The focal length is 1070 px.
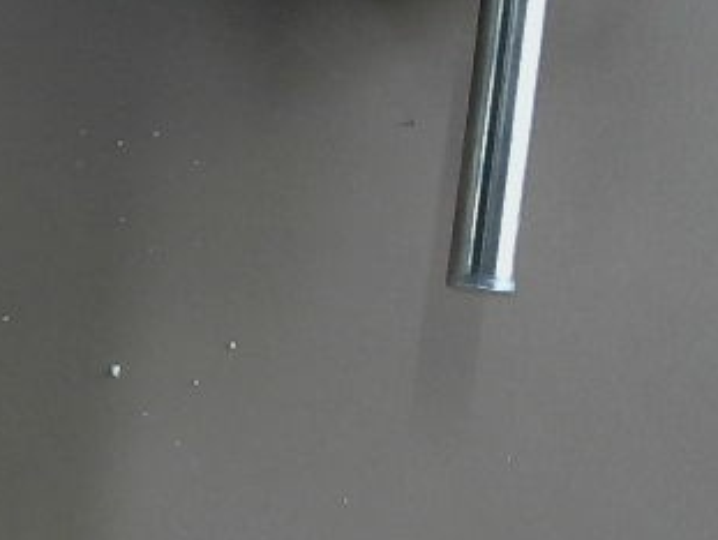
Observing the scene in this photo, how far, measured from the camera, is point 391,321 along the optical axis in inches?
13.29

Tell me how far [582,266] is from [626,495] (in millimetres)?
75

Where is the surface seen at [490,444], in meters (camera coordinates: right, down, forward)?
(0.042, 0.056, 0.341)

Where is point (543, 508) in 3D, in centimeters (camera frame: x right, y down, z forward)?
(5.9, 7.7, 34.3)

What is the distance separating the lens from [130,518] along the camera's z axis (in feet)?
1.097

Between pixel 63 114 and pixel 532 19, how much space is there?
0.475 ft

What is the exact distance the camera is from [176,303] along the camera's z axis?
13.12 inches

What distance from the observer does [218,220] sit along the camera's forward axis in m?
0.333

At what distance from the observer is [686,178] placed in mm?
342

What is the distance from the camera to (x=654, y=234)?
34.2cm

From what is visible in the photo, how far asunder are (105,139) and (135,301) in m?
0.051

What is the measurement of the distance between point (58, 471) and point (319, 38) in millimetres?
158

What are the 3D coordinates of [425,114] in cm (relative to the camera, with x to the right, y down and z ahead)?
(2.1, -4.9, 33.6)

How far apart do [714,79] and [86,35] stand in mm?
198

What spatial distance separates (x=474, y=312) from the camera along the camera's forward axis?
0.339 metres

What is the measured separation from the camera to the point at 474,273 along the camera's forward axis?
282 mm

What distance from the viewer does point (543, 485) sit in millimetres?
342

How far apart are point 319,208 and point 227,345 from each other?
0.170 feet
